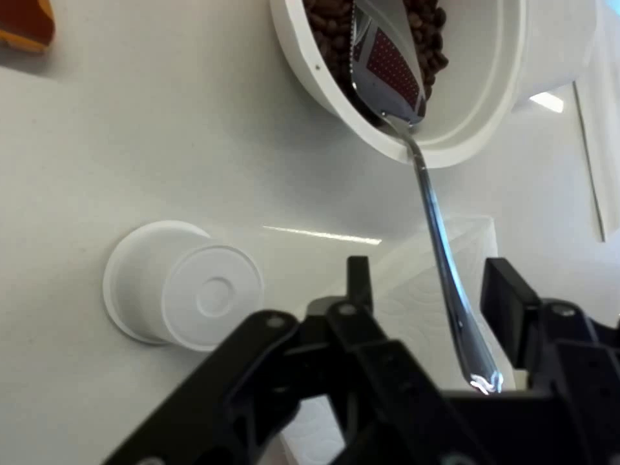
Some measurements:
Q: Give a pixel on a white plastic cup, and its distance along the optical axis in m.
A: (201, 291), 0.161m
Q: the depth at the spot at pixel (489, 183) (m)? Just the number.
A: 0.325
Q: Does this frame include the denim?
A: no
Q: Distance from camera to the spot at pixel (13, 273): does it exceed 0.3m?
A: no
